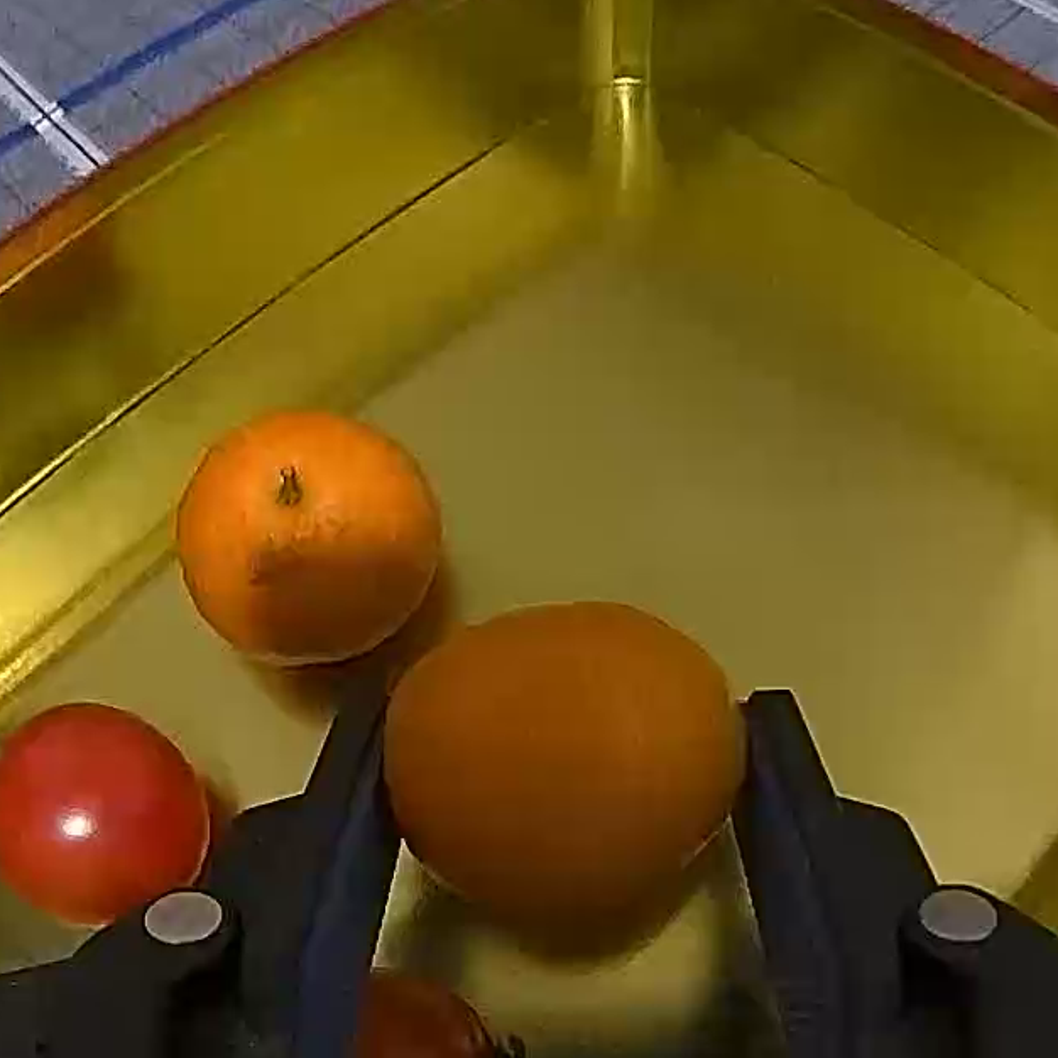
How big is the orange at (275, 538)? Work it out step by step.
Physical size ~ 3.7 cm
Opposite edges: (177, 545), (440, 528)
Size in pixels = sqrt((440 - 177)**2 + (545 - 528)**2) = 264 px
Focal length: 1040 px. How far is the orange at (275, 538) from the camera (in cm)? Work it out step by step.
Distance from the camera = focal length * physical size / size in pixels = 1040 * 3.7 / 264 = 14.6 cm
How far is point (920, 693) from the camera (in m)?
0.147
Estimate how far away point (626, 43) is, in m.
0.209
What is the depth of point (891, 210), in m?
0.195
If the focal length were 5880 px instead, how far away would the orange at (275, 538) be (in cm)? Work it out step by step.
Distance from the camera = focal length * physical size / size in pixels = 5880 * 3.7 / 264 = 82.4 cm
